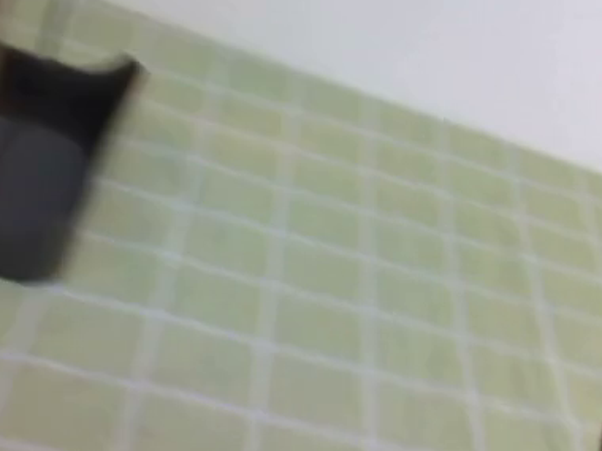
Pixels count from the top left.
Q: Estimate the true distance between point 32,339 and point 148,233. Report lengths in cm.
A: 8.8 cm
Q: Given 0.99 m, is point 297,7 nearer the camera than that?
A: yes
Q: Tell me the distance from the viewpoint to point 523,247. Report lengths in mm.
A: 547 mm
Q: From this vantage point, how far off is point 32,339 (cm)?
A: 37.5 cm
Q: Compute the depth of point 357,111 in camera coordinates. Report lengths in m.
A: 0.596 m
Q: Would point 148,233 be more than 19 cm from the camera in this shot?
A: yes
